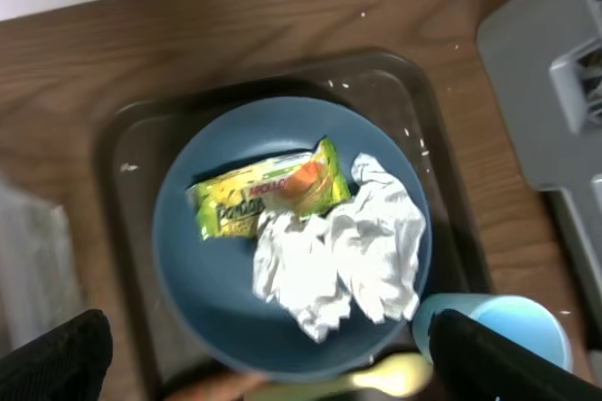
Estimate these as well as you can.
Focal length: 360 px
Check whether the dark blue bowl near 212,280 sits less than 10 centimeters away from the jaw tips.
No

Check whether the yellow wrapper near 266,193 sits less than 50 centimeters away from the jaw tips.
Yes

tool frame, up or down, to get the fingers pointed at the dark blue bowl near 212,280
Down

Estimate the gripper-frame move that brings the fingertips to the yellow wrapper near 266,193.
Left by 0.1 centimeters; down by 5.0 centimeters; forward by 19.3 centimeters

